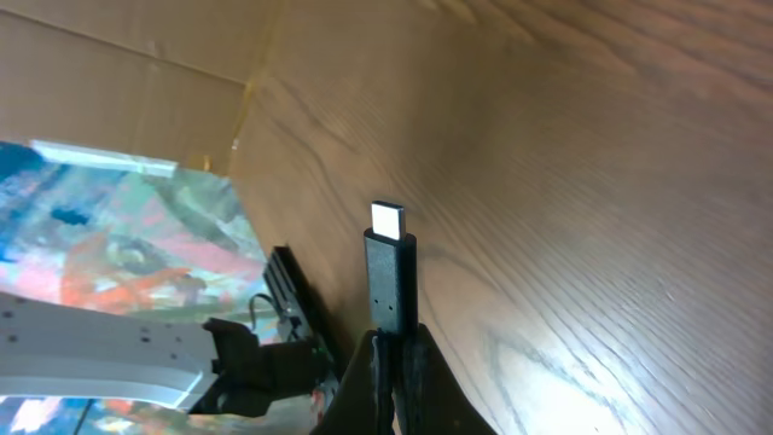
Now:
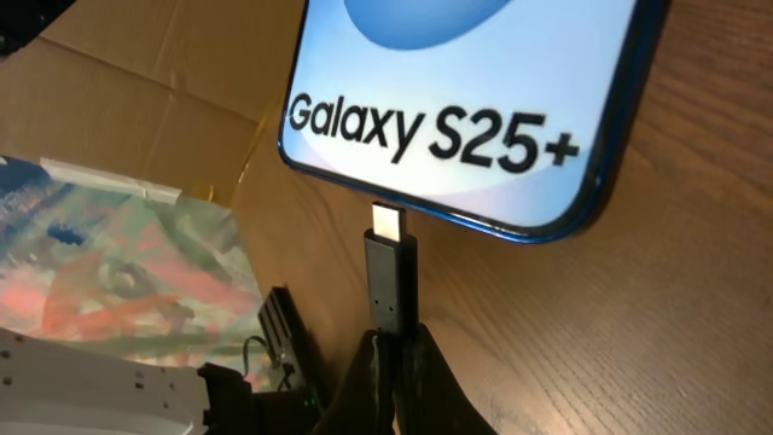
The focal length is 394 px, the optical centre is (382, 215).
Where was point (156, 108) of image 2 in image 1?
[139, 79]
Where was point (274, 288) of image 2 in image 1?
[276, 247]
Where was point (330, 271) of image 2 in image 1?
[327, 224]
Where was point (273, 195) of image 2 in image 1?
[267, 157]
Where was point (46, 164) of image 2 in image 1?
[37, 146]
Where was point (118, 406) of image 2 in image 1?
[127, 358]
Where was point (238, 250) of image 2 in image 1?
[241, 218]
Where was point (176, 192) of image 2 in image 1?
[172, 165]
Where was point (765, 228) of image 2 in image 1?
[752, 122]
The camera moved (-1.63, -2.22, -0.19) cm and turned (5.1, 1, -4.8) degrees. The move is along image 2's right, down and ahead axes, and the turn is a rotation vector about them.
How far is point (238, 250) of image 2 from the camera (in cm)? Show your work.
In image 1: (241, 218)
Lens distortion: small
Without the rotation = (241, 218) rotated by (-5.1, -1, 4.8) degrees = (231, 241)
Disparity in y = 241 − 250 = -9 px, too small to triangulate
Depth ≈ 98.0 cm
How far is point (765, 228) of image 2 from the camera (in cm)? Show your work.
In image 1: (752, 122)
Lens distortion: small
Without the rotation = (752, 122) rotated by (-5.1, -1, 4.8) degrees = (739, 189)
Disparity in y = 189 − 228 = -39 px
Pixels from centre = 189 − 215 = -26 px
Depth = (focal length × move down − pixels from centre × move ahead) / disparity = (394 × (-2.22) − (-26) × (-0.19)) / (-39) = (-874.68 − 4.94) / (-39) = -879.62 / (-39) = 22.6 cm
